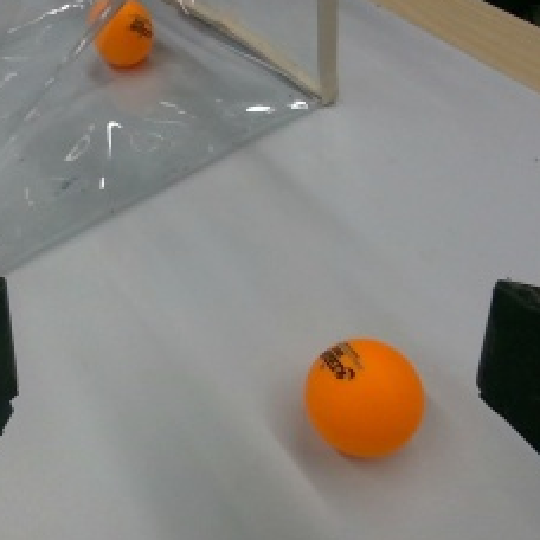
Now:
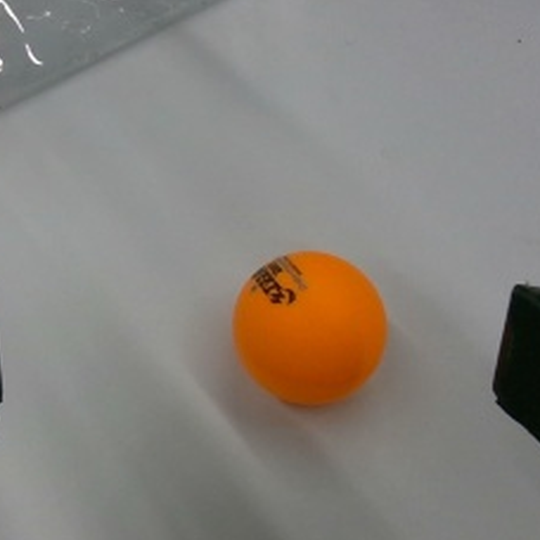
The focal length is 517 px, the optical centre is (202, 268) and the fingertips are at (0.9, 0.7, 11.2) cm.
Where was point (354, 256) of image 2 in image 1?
[398, 344]
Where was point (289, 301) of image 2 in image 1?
[350, 377]
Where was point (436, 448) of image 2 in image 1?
[467, 496]
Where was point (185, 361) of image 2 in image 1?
[267, 423]
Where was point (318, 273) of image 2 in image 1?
[371, 356]
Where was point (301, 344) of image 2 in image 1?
[359, 410]
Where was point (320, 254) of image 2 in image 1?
[373, 341]
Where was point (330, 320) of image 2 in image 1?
[381, 392]
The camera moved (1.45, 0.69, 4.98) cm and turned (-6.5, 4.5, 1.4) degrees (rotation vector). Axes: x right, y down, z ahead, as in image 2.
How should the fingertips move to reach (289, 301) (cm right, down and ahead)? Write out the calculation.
In image 1: (350, 377)
Lens distortion: small
Corrected for the turn = (350, 377) rotated by (6.5, -4.5, -1.4) degrees = (307, 312)
Shift in x = 307 − 289 = 18 px
Pixels from centre = 307 − 202 = 105 px
Depth = (focal length × move right − pixels from centre × move ahead) / shift = (517 × 1.45 − 105 × 4.98) / 18 = (749.65 − 522.9) / 18 = 226.75 / 18 = 12.6 cm
Right of the camera = (x − centre x) × depth / focal length = (289 − 202) × 12.6 / 517 = 2.1 cm
Down from the camera = (y − centre y) × depth / focal length = (301 − 268) × 12.6 / 517 = 0.8 cm
From the fingertips = (right, down, depth) − fingertips = (2.1, 0.8, 12.6) − (0.9, 0.7, 11.2) = (1.2, 0.1, 1.4) cm
Between the fingers? maybe
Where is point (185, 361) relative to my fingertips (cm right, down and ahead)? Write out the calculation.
In image 1: (267, 423)
Lens distortion: small
Corrected for the turn = (267, 423) rotated by (6.5, -4.5, -1.4) degrees = (228, 359)
Shift in x = 228 − 185 = 43 px
Pixels from centre = 228 − 202 = 26 px
Depth = (focal length × move right − pixels from centre × move ahead) / shift = (517 × 1.45 − 26 × 4.98) / 43 = (749.65 − 129.48) / 43 = 620.17 / 43 = 14.4 cm
Right of the camera = (x − centre x) × depth / focal length = (185 − 202) × 14.4 / 517 = -0.5 cm
Down from the camera = (y − centre y) × depth / focal length = (361 − 268) × 14.4 / 517 = 2.6 cm
From the fingertips = (right, down, depth) − fingertips = (-0.5, 2.6, 14.4) − (0.9, 0.7, 11.2) = (-1.4, 1.9, 3.2) cm
Between the fingers? no
